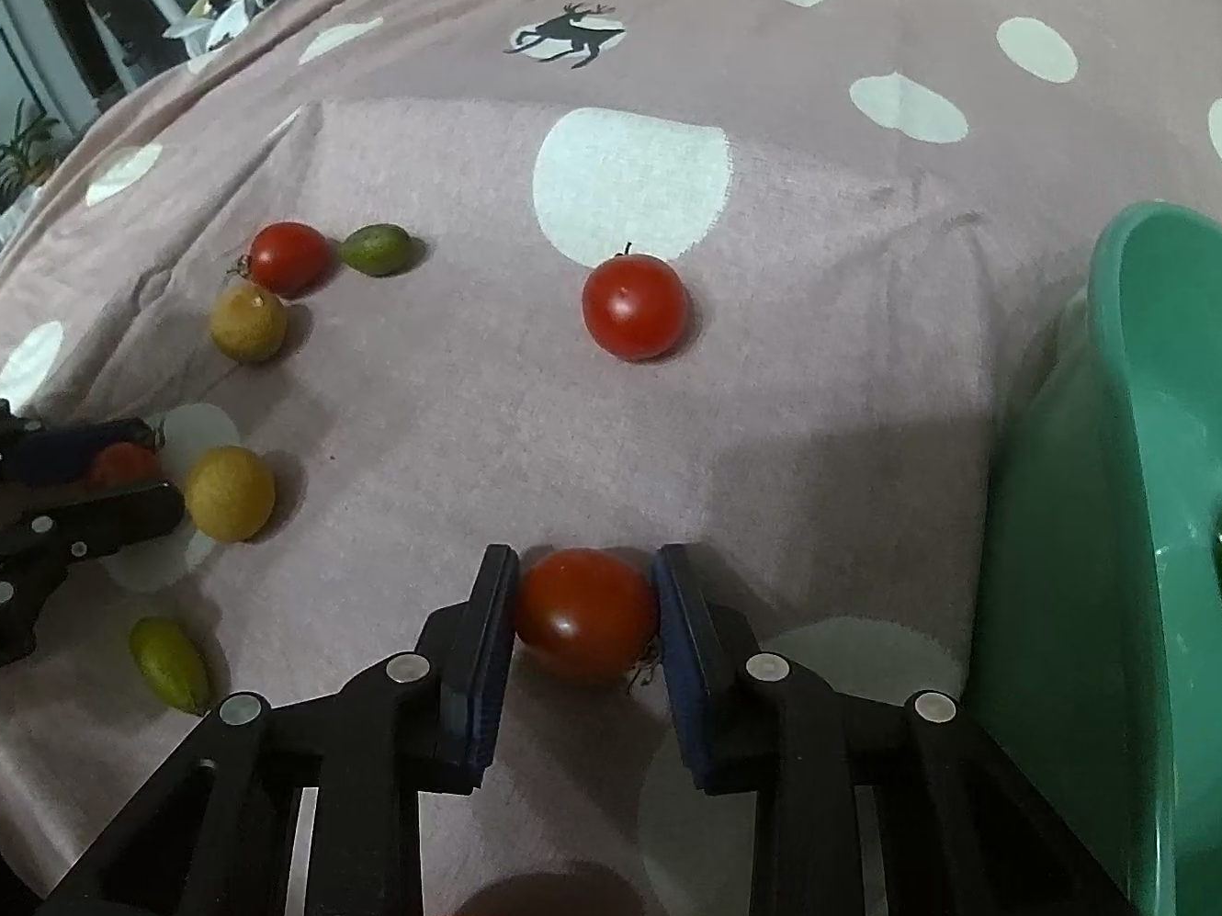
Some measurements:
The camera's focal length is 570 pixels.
Input: Sliding the red tomato at <586, 610> straight sideways in the image until it meets the yellow-green fruit at <163, 651>, which direction would it travel: right or left? Answer in JSON.
Output: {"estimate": "left"}
Input: From the camera's view, which side of the yellow-green fruit at <163, 651> should you push, right or left, to slide it toward the red tomato at <586, 610>? Answer in JSON.
Output: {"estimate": "left"}
